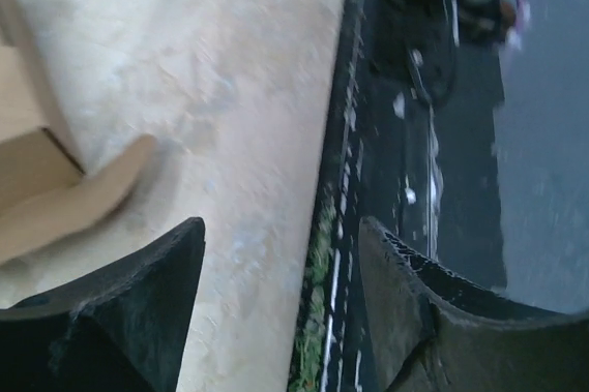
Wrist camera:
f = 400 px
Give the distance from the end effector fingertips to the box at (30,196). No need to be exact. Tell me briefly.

roughly 180 mm

